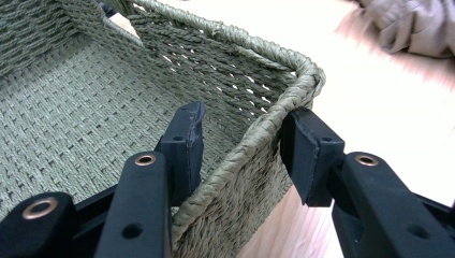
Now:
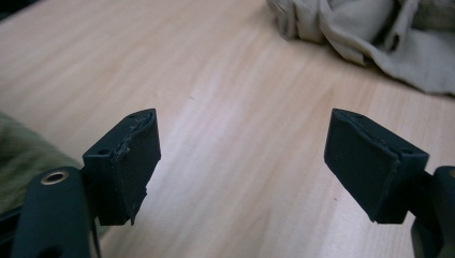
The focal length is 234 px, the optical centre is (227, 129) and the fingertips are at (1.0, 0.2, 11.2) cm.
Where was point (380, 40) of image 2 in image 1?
out of view
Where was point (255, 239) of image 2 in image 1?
out of view
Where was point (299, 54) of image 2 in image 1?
[412, 70]
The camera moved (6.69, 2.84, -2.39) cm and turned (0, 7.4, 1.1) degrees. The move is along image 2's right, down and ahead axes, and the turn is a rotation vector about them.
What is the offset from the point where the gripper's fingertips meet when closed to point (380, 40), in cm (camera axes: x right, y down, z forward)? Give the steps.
In image 1: out of view, so can't triangulate
Estimated depth ≈ 25.5 cm
Right of the camera ≈ 16.9 cm
Down from the camera ≈ -9.8 cm
From the fingertips = (right, down, depth) - fingertips = (16.9, -9.8, 25.5) - (1.0, 0.2, 11.2) = (15.9, -10.0, 14.3) cm
Is that point where the fingertips would close? no
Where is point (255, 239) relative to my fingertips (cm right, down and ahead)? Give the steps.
In image 1: out of view, so can't triangulate
Estimated depth ≈ 16.8 cm
Right of the camera = (x - centre x) * depth / focal length = (255 - 227) * 16.8 / 234 = 2.0 cm
Down from the camera = (y - centre y) * depth / focal length = (239 - 129) * 16.8 / 234 = 7.9 cm
From the fingertips = (right, down, depth) - fingertips = (2.0, 7.9, 16.8) - (1.0, 0.2, 11.2) = (1.0, 7.7, 5.6) cm
Is that point where the fingertips would close? no
